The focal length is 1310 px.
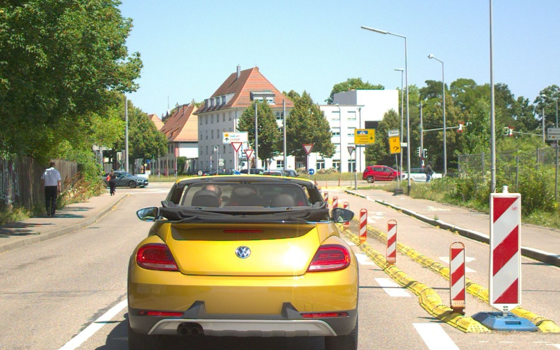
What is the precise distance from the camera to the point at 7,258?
937 inches

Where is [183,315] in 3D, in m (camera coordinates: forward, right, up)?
(9.08, -0.67, -0.96)

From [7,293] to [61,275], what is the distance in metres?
3.15

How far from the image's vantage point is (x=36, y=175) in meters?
45.3

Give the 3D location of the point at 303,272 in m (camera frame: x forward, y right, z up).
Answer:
(10.05, 0.18, -0.74)

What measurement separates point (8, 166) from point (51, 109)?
7536mm

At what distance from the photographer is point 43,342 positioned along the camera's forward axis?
11.5 m

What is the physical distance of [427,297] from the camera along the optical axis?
15664 mm

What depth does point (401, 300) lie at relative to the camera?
15600mm

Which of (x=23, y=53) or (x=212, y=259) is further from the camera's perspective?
(x=23, y=53)

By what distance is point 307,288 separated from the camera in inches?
363

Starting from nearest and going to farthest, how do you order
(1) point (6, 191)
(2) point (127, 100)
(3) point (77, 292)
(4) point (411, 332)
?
(4) point (411, 332) < (3) point (77, 292) < (1) point (6, 191) < (2) point (127, 100)

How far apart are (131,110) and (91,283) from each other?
31.8 metres

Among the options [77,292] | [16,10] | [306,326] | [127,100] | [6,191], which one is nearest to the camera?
[306,326]

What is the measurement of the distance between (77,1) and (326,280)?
1968cm

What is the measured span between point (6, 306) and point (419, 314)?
4.68 metres

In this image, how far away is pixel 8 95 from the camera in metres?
28.3

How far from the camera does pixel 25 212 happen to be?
129ft

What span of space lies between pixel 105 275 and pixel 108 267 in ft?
6.11

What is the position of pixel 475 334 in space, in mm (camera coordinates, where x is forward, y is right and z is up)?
(12052, 1790, -1448)

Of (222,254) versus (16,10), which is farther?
(16,10)

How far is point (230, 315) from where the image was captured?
9147mm

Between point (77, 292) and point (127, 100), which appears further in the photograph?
point (127, 100)
